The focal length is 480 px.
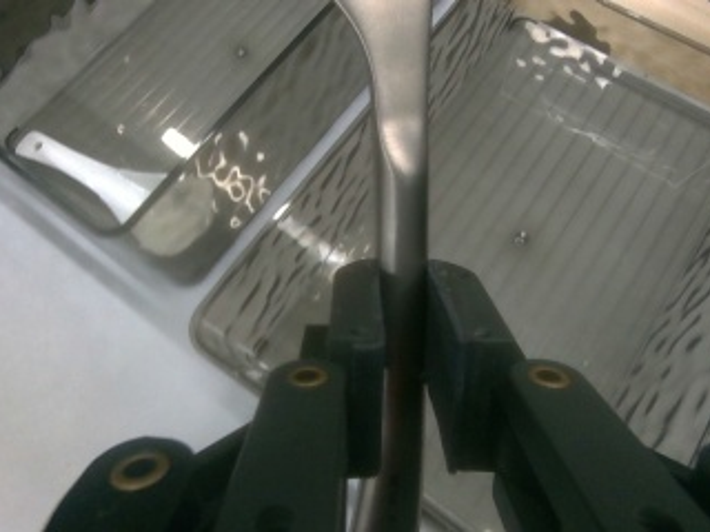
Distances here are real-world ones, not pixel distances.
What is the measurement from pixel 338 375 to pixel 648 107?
0.919ft

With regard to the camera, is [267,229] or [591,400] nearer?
[591,400]

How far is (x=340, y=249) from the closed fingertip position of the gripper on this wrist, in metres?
0.133

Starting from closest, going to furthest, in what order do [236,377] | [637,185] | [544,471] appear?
[544,471] < [236,377] < [637,185]

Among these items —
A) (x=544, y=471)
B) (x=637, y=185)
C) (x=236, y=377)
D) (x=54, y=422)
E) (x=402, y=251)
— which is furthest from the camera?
(x=637, y=185)

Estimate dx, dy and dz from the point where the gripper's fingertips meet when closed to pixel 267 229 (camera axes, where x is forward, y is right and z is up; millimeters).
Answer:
(59, -41, 19)

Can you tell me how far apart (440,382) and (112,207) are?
21.5 centimetres

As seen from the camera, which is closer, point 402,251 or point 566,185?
point 402,251

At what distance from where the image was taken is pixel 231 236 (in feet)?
0.804

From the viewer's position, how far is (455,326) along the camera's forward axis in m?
0.075

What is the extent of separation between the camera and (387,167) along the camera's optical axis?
84mm

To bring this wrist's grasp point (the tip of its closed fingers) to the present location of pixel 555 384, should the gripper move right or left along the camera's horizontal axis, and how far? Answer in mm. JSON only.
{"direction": "right", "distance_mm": 18}

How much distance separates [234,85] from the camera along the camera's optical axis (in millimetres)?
281

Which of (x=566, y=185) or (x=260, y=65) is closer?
(x=566, y=185)

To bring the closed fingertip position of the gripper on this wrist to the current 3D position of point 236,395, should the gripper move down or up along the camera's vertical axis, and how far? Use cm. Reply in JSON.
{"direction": "down", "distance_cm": 5.5}

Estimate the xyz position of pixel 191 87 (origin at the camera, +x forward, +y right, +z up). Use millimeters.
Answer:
(282, -95, 104)

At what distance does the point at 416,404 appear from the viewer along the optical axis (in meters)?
0.091

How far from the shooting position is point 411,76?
0.263ft

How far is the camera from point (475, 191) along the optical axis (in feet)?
0.833

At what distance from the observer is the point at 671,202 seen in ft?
0.816

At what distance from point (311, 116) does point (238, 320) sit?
0.115 m

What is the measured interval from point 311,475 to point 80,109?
300 millimetres

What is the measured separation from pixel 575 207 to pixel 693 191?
0.064 meters

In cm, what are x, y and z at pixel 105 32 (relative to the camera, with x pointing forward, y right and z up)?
(28.9, -15.0, 14.1)

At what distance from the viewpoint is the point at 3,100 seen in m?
0.263

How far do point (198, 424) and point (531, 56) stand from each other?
0.269 m

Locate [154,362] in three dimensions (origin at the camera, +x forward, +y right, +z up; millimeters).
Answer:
(235, -97, -47)
